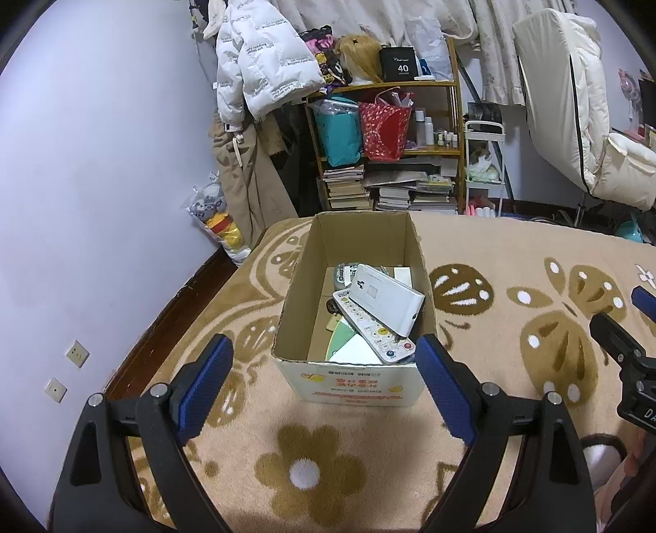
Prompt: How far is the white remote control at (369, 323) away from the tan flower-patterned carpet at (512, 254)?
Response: ~329 mm

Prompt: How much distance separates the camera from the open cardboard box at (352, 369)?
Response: ~189 mm

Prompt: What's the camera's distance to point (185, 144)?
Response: ~1018 mm

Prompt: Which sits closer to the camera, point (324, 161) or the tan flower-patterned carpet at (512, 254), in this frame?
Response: the tan flower-patterned carpet at (512, 254)

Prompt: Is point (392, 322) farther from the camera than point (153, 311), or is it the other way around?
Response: point (153, 311)

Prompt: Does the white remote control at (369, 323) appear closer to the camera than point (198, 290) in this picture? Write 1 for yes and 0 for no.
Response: 1

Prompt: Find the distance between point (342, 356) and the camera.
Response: ~264 mm

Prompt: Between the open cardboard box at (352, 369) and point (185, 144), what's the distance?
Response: ~1296 mm

